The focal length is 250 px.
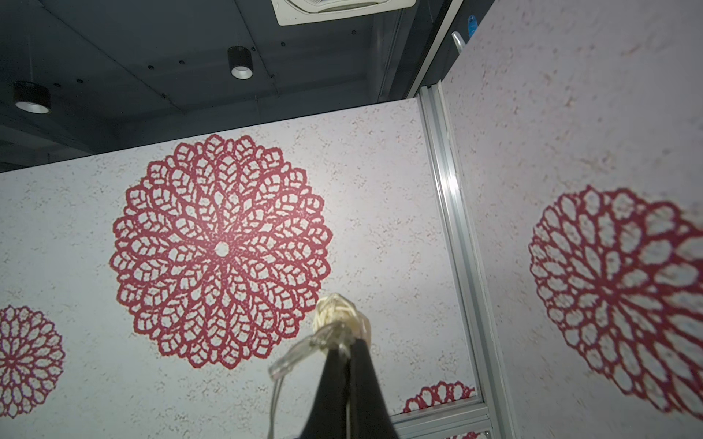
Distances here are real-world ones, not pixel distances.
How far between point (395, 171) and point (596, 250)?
293 millimetres

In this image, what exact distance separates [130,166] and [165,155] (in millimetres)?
63

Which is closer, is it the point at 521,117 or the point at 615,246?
the point at 615,246

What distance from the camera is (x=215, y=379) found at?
1.381 feet

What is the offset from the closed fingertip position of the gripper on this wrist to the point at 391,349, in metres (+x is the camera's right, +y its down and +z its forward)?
(0.075, 0.171, 0.339)

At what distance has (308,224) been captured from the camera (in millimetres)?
443

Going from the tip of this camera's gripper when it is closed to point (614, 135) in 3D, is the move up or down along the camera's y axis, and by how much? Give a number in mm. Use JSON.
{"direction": "up", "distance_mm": 108}

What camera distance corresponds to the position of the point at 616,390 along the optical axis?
0.704 ft

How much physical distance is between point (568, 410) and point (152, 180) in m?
0.67

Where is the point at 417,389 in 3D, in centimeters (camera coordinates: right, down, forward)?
(12.1, 28.6, 43.1)

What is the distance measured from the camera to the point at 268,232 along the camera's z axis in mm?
439

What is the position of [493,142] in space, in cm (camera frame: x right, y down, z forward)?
(19.1, -8.9, 32.4)

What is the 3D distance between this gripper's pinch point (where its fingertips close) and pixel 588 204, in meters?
0.25

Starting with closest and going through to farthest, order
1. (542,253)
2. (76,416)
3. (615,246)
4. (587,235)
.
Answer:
(615,246), (587,235), (542,253), (76,416)

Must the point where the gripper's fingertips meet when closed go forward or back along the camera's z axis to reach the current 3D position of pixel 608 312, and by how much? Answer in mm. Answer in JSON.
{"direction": "forward", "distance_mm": 117}

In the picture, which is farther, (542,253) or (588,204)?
(542,253)

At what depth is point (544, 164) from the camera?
253mm

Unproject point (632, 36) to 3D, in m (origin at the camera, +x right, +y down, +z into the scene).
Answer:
(0.197, -0.115, 0.170)

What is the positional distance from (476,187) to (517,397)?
0.968ft

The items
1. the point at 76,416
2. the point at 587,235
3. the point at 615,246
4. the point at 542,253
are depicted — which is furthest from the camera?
the point at 76,416

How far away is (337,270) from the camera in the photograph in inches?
17.33

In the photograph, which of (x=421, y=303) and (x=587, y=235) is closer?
(x=587, y=235)

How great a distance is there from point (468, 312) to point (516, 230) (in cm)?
17.3

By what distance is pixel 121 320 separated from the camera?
42.0cm

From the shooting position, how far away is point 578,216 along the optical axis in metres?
0.23

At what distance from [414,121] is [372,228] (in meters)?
0.20

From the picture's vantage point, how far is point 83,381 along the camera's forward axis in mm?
412
